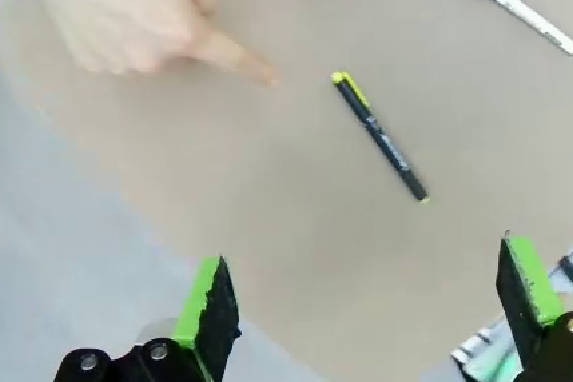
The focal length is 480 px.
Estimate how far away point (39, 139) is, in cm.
137.8
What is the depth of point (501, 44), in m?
0.392
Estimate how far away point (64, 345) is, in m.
1.494
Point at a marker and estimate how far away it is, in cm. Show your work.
Location: (341, 79)
Edge pixels: (336, 72), (428, 201)
Apparent size = √((428 − 336)² + (201 − 72)²) = 158 px
Actual size ≈ 13.5 cm
Depth = focal length × actual size ÷ apparent size = 480 × 13.5 ÷ 158 = 41.0 cm
